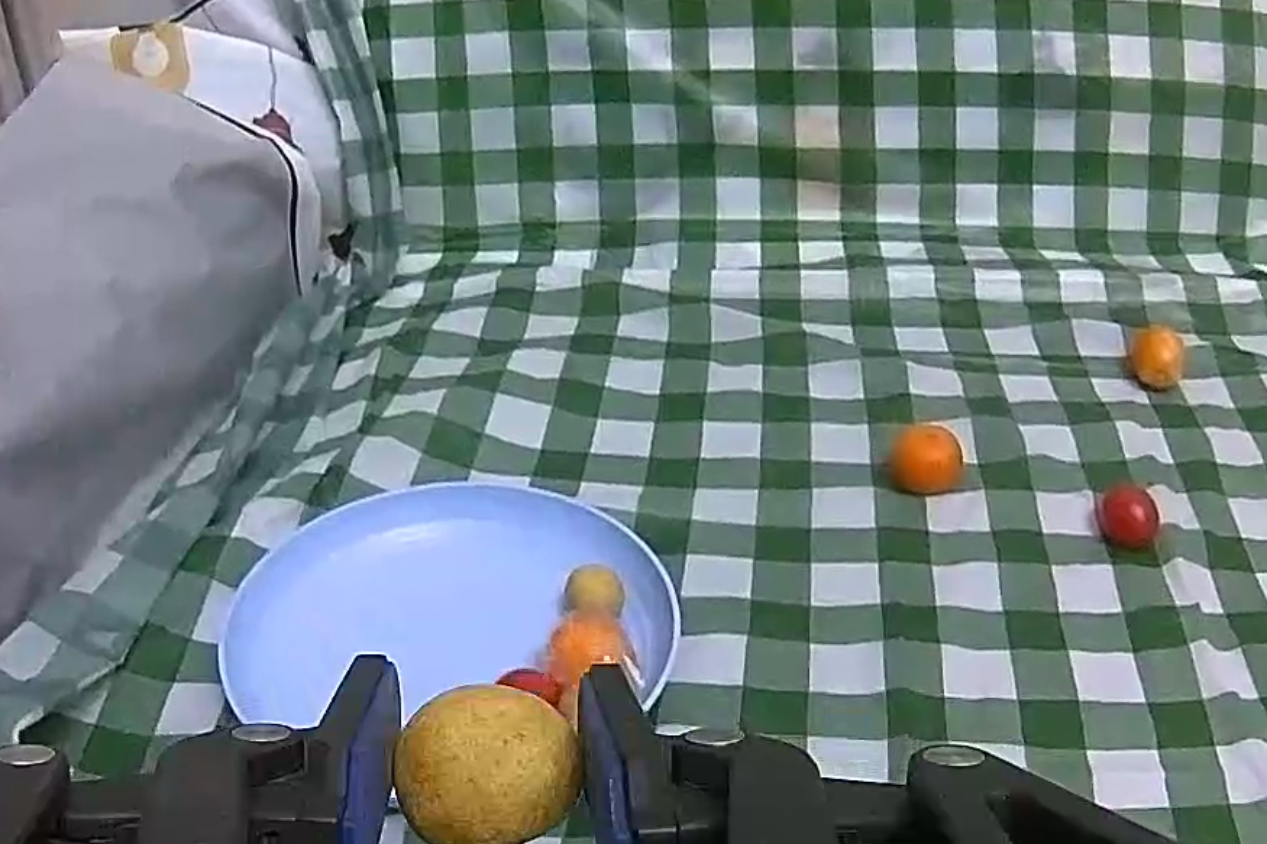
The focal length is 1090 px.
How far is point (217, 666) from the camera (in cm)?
47.8
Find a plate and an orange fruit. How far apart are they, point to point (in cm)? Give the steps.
Plate: at (439, 576), depth ≈ 51.5 cm
Orange fruit: at (921, 459), depth ≈ 52.9 cm
Gap across the image ≈ 25.2 cm
Depth gap = 52.9 - 51.5 = 1.4 cm
Distance = √(gap across the image² + depth gap²) = √(25.2² + 1.4²) = 25.2 cm
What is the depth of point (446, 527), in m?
0.539
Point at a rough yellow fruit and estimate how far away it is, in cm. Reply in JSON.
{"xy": [487, 760], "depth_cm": 12.7}
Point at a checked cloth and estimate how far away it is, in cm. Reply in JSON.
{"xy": [792, 67], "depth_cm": 74.2}
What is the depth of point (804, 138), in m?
0.763
